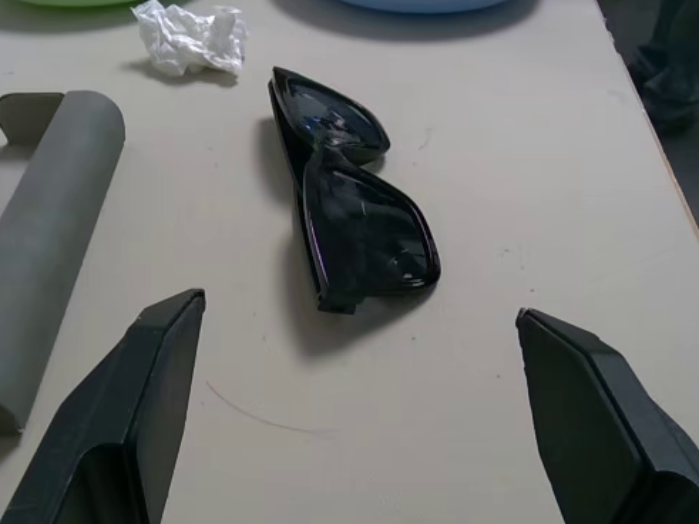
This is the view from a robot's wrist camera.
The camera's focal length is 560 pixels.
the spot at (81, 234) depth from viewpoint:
20.5 centimetres
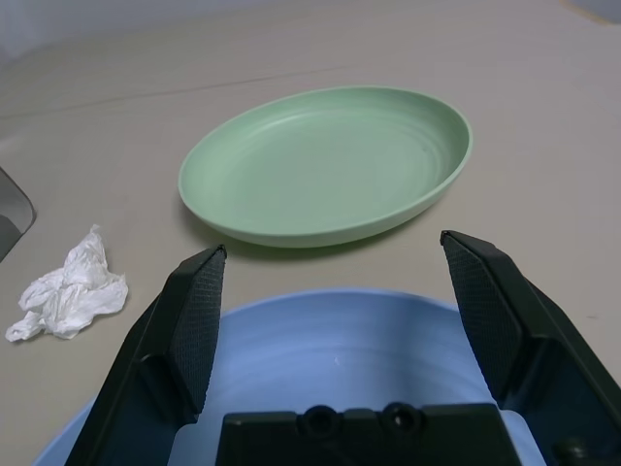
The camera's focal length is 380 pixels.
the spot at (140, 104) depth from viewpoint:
42.1 centimetres
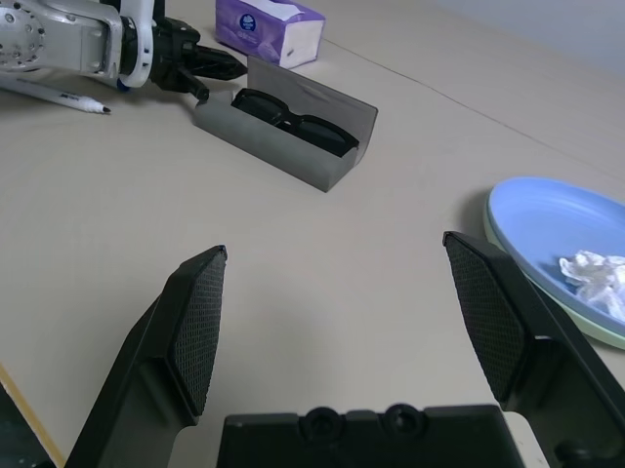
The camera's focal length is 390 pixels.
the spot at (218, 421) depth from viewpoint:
19.7 centimetres
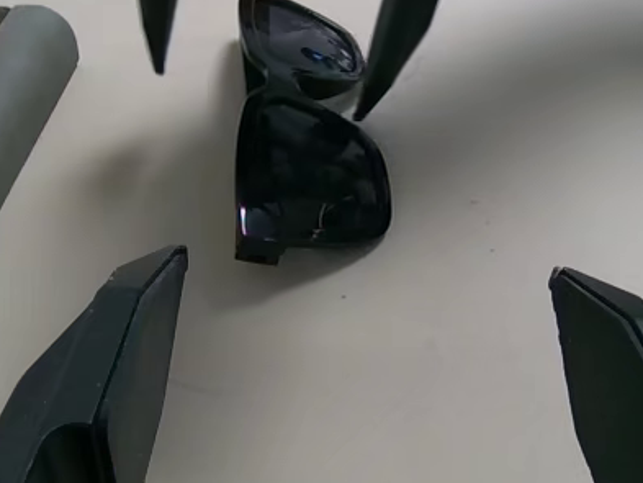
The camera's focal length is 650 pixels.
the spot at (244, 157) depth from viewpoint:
20.9 centimetres
